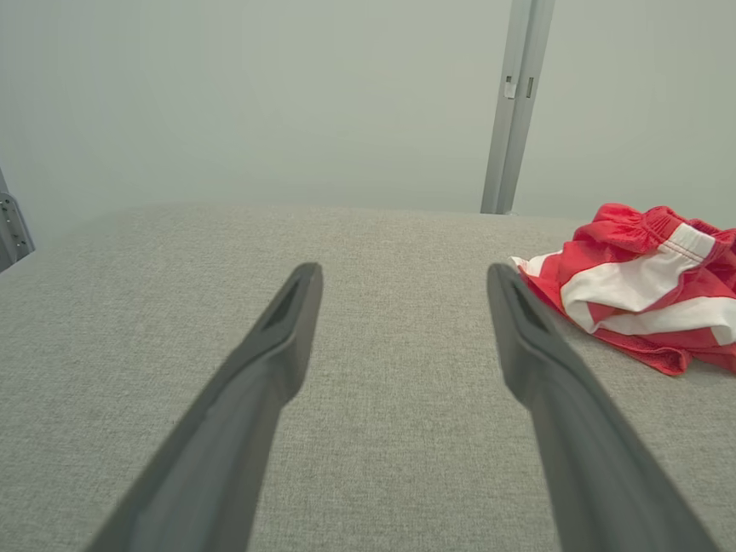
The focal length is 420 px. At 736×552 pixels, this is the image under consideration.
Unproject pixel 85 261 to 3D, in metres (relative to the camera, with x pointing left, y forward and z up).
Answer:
(0.269, 0.406, 0.014)

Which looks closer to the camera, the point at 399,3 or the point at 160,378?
the point at 160,378

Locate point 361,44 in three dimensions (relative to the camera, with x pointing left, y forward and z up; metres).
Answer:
(0.011, 0.690, 0.396)

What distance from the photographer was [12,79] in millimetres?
755

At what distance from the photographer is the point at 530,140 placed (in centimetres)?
76.7

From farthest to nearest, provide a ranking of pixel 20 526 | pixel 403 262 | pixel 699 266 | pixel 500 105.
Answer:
pixel 500 105 > pixel 403 262 > pixel 699 266 > pixel 20 526

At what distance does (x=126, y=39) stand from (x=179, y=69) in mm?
97

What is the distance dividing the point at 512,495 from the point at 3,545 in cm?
24.5

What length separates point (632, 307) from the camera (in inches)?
10.62

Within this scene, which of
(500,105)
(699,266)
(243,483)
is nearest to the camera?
(243,483)

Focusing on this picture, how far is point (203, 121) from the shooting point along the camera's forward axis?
30.54 inches

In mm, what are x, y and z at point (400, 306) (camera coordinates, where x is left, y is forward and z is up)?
(-27, 333, -24)

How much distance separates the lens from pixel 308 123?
76.6 cm

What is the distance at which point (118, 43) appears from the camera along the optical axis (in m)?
0.713

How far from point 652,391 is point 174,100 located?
2.740 ft

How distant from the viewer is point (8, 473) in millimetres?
225

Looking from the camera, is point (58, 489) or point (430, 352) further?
point (430, 352)

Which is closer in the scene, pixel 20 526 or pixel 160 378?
pixel 20 526

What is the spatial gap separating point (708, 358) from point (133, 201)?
95.8 centimetres

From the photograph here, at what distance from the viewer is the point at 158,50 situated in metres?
0.716

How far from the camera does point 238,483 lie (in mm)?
65

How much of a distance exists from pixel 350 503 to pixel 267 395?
0.542 ft

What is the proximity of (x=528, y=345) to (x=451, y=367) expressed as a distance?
0.684ft
